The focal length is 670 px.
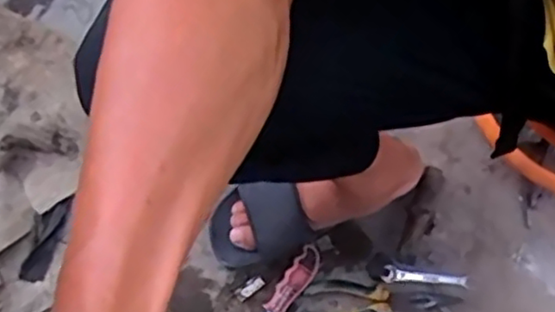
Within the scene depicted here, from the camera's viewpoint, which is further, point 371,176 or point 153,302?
point 371,176

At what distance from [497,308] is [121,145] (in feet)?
2.08

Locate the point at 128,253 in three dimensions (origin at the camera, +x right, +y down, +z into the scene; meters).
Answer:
(-0.066, 0.044, 0.304)

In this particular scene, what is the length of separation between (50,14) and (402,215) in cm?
58.1

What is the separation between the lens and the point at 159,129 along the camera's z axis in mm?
317

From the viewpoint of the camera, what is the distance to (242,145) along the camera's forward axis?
14.10 inches

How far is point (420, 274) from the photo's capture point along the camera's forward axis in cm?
82.3

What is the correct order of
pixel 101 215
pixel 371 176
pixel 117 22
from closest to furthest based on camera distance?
pixel 101 215, pixel 117 22, pixel 371 176

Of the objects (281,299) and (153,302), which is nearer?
(153,302)

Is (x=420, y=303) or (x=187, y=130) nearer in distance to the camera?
(x=187, y=130)

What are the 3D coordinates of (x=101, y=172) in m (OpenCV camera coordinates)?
(-0.079, 0.008, 0.309)

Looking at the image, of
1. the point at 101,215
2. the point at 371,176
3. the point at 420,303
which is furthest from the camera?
the point at 420,303

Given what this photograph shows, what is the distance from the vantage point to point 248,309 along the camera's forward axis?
0.84 metres

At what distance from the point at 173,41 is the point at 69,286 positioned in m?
0.12

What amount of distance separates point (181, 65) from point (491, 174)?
632 millimetres

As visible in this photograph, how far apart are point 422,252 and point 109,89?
1.941 ft

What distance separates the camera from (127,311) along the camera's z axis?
11.78 inches

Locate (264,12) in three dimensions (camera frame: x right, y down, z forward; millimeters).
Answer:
(-7, -75, 356)

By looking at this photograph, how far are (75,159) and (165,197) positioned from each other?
2.024ft

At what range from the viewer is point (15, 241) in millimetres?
880

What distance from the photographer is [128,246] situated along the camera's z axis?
304 mm

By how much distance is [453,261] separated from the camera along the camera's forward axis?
0.83 meters

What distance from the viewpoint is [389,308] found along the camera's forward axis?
0.81m
